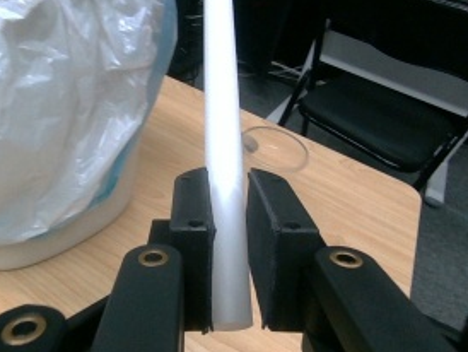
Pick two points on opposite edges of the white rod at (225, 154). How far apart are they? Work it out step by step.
Physical span: about 1.1 cm
Opposite edges: (206, 156), (242, 154)
Apparent span = sqrt((242 - 206)^2 + (156 - 154)^2) = 36 px
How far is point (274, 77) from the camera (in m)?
2.106
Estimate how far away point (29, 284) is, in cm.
31.6
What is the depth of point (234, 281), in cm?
9.3
